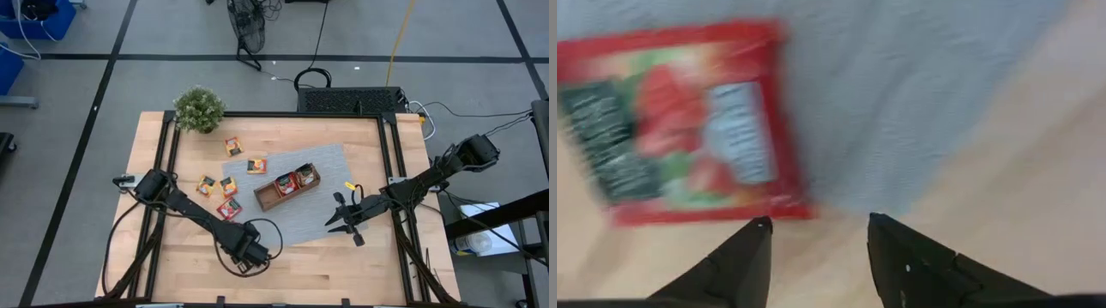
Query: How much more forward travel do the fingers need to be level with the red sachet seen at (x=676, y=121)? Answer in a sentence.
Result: The fingertips would draw even with the red sachet seen at (x=676, y=121) after a forward move of 1.0 cm.
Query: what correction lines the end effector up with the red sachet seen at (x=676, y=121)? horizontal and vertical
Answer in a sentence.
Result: Lining up the fingers on the red sachet seen at (x=676, y=121) means moving them 4.6 cm to the left and 3.1 cm up.
